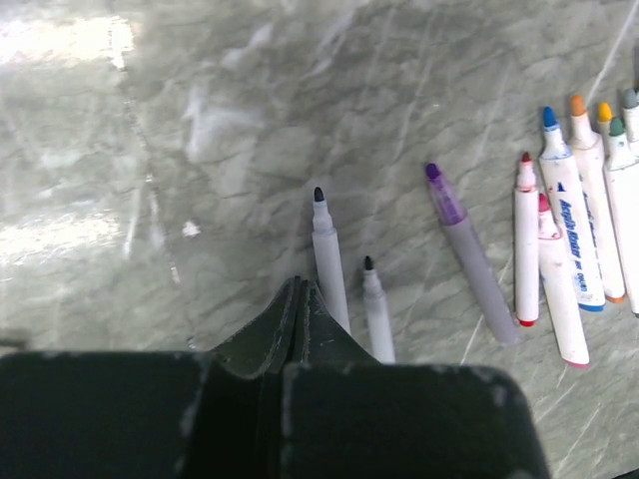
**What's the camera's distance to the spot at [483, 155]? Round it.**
Its depth is about 15 cm.

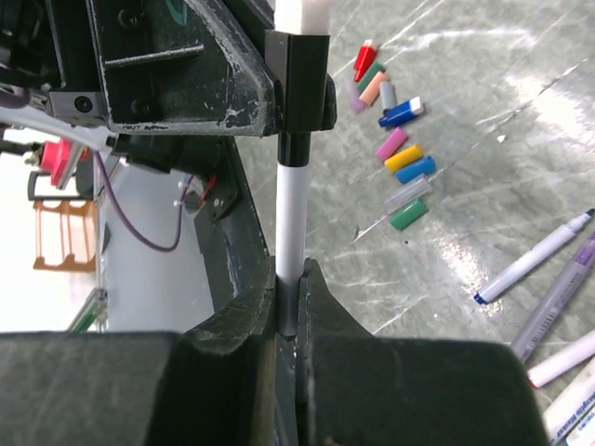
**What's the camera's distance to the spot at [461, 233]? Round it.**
Its depth is about 27 cm.

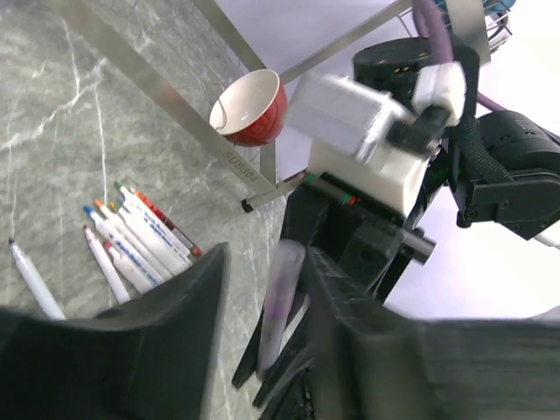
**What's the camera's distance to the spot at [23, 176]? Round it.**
Its depth is about 27 cm.

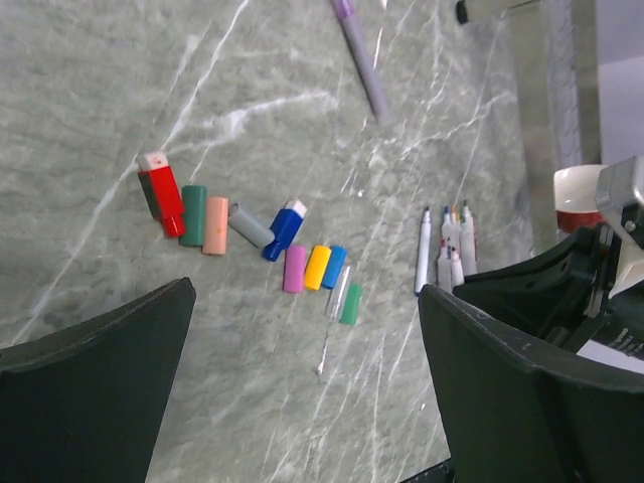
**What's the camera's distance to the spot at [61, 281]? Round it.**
Its depth is about 17 cm.

